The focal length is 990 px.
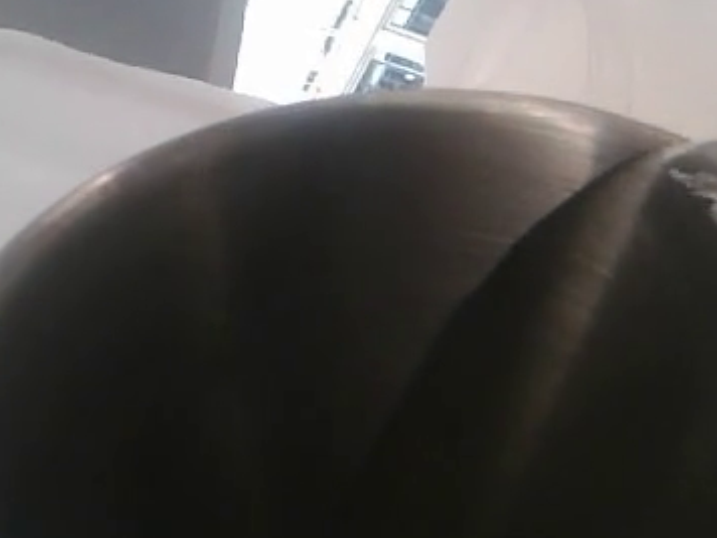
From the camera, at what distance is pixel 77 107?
0.717 meters

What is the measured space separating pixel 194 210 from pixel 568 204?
0.145 ft

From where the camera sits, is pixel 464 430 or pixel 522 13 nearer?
pixel 464 430

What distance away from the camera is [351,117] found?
0.390ft

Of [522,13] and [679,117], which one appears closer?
[679,117]

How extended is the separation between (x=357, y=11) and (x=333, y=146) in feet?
9.534

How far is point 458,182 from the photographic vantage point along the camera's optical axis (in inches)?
4.75

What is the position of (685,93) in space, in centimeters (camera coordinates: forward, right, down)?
(44.5, 15.0, -8.0)

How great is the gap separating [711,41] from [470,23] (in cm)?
32.3

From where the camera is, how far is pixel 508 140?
0.118 meters

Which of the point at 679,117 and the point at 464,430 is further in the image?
the point at 679,117

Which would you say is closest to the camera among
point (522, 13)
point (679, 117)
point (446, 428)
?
point (446, 428)

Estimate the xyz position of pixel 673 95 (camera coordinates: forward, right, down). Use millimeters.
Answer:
(454, 147, -81)

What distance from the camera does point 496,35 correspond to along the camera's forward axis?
0.683m

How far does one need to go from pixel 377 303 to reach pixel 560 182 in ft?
0.090

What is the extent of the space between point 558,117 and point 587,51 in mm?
456

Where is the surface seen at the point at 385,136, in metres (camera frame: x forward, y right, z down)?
(0.120, 0.003, -0.016)

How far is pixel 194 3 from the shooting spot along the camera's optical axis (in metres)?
1.269

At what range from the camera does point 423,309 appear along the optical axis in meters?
0.126

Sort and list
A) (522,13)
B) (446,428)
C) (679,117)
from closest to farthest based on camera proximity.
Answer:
(446,428) → (679,117) → (522,13)

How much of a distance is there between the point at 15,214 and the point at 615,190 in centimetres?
58.5

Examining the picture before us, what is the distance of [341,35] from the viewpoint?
297.3 centimetres

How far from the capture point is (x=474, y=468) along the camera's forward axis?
0.094m
